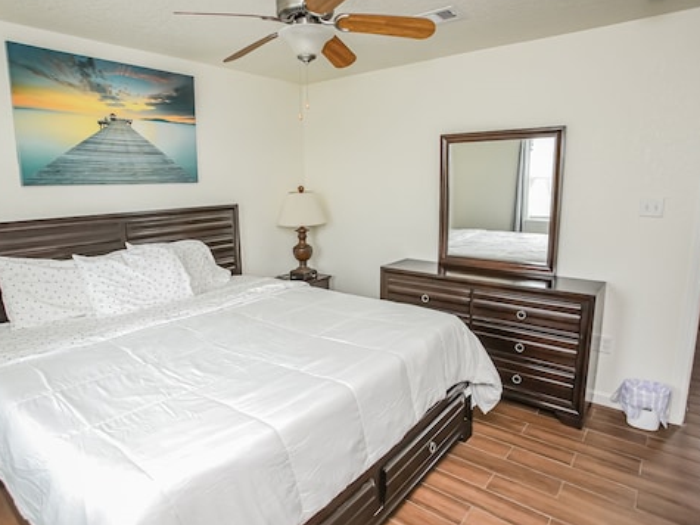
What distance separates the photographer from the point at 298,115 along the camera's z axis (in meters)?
4.33

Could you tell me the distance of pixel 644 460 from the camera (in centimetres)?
249

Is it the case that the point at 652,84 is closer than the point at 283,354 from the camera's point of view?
No

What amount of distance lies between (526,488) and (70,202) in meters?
3.20

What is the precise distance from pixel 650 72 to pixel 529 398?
2.16 m

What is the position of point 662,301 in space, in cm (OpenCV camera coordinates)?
(196, 24, 282)

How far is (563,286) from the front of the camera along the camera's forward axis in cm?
285

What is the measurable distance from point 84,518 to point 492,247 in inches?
119

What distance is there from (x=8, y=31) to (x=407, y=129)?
2797 millimetres

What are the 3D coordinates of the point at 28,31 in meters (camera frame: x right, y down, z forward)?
(-1.93, -1.38, 2.50)

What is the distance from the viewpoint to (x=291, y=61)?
3.41m

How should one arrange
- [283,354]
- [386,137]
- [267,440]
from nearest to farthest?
[267,440], [283,354], [386,137]

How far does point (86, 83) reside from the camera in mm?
2778

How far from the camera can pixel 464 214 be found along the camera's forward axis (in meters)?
3.51

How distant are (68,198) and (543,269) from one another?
10.9 ft

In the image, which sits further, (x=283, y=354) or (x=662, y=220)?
(x=662, y=220)

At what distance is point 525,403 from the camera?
3.01 meters

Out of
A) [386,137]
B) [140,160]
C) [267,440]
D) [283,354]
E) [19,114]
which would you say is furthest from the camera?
[386,137]

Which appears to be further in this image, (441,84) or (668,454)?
(441,84)

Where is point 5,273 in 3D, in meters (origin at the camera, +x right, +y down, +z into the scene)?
(-1.94, 0.06, 2.37)

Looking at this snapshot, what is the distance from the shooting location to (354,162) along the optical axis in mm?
4089

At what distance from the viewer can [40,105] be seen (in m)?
2.59

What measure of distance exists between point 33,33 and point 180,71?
98 cm
